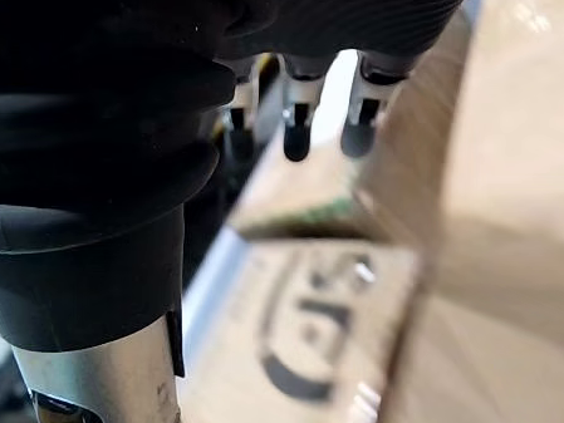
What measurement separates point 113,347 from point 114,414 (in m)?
0.017

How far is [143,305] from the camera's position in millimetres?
73

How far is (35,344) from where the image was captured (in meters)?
0.066

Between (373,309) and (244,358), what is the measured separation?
78mm

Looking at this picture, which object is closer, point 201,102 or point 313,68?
point 201,102

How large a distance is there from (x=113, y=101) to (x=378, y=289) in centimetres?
13.3

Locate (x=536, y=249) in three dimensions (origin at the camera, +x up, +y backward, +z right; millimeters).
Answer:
(-11, -122, 75)

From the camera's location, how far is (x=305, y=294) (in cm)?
18.9

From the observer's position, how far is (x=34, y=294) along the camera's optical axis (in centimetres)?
6.1

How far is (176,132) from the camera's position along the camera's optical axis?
59 mm

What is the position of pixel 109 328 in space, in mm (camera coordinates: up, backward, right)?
(-22, -70, -33)

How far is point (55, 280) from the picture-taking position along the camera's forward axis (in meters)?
0.061

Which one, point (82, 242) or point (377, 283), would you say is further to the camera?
point (377, 283)

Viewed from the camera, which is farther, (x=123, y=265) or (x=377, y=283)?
(x=377, y=283)

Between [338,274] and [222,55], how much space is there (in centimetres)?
11.6

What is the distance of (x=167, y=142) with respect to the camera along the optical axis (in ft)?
0.194

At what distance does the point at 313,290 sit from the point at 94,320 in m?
0.129

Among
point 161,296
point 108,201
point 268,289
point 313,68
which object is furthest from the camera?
point 268,289

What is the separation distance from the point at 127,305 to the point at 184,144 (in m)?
0.033

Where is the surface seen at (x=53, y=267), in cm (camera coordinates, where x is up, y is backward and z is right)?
(-0.9, -6.0, -3.8)

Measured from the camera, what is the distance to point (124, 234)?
6.3 cm

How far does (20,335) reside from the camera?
65 mm

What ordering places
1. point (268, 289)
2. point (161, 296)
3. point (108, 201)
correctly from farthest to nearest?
point (268, 289)
point (161, 296)
point (108, 201)
